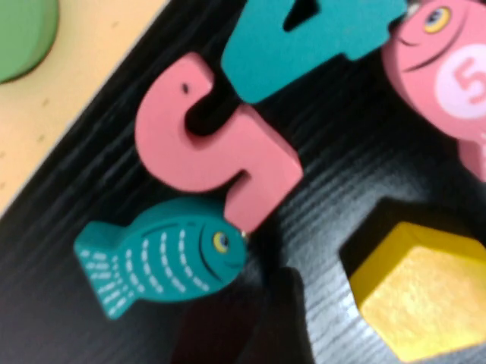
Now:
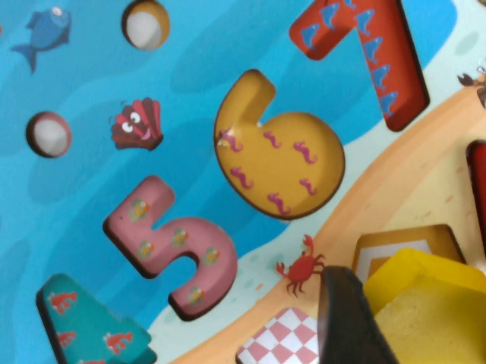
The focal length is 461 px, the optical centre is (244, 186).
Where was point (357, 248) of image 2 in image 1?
out of view
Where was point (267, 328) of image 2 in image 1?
out of view
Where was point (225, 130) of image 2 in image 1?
out of view
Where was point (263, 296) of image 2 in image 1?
out of view
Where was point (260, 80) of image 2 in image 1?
out of view
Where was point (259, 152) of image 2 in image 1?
out of view
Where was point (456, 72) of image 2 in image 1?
out of view
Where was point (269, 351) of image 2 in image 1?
out of view
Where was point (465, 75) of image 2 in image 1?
out of view
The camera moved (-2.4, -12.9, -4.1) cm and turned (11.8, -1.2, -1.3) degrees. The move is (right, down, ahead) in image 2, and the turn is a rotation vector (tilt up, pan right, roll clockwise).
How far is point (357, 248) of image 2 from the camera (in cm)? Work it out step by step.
Same point in image 1: out of view, so can't triangulate
Depth by eye ≈ 12.1 cm
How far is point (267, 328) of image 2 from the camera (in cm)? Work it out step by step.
Same point in image 1: out of view, so can't triangulate
Depth by eye ≈ 12.8 cm
